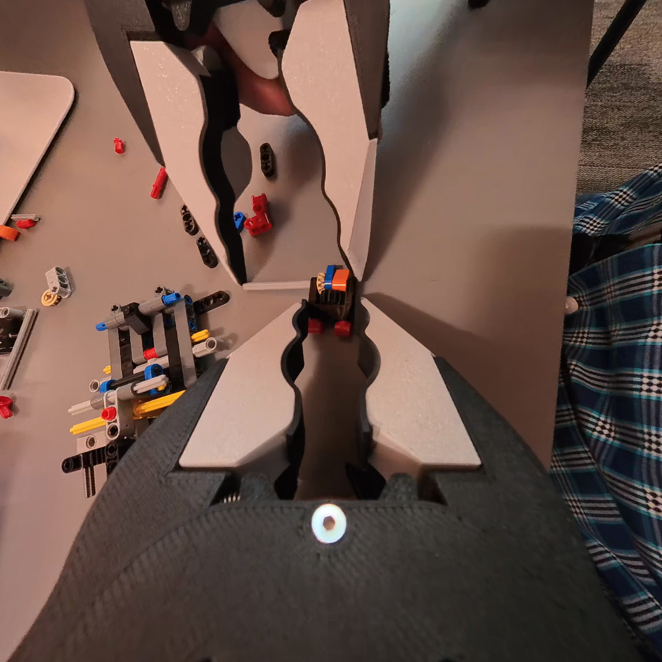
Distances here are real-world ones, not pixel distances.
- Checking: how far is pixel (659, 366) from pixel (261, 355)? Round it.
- 14cm
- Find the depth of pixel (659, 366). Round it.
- 10cm
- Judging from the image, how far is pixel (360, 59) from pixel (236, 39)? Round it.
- 6cm
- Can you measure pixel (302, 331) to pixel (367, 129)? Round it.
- 8cm
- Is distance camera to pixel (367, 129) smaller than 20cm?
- yep
